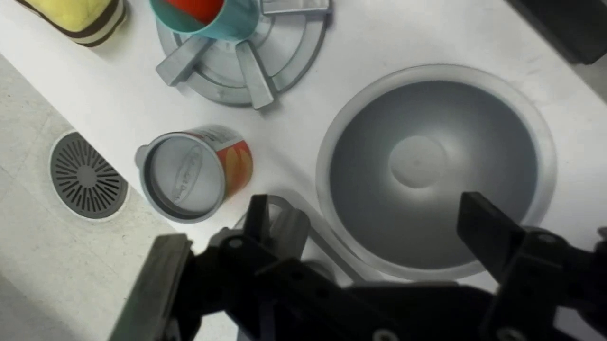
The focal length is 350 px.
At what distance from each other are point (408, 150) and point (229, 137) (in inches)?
5.75

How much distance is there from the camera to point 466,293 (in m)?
0.092

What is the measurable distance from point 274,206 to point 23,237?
1.266 m

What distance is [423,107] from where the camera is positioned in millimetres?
268

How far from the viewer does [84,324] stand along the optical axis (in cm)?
116.8

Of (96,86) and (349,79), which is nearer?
(349,79)

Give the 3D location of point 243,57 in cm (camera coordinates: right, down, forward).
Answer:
(-4.5, -8.4, 25.6)

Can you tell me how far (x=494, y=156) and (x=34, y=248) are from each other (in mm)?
1387

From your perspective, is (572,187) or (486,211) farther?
(572,187)

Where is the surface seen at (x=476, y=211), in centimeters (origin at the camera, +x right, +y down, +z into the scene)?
(7.2, 1.7, 14.6)

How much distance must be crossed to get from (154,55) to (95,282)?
108.4 centimetres

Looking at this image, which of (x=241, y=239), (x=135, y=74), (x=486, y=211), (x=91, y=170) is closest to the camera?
(x=241, y=239)

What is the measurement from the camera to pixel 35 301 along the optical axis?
1.197 m

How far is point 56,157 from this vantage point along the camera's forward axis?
103.9 cm

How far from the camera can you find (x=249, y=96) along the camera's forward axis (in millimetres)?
276

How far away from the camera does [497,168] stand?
261mm

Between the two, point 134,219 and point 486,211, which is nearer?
point 486,211

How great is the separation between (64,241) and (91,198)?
211 millimetres

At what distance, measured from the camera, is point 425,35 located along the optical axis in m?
0.253

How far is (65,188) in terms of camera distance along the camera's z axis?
105.3 cm

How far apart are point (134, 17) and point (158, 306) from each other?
28.6 cm

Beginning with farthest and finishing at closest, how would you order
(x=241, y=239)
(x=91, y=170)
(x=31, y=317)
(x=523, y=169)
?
1. (x=31, y=317)
2. (x=91, y=170)
3. (x=523, y=169)
4. (x=241, y=239)

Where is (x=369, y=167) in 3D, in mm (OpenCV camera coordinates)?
(54, -4, 290)
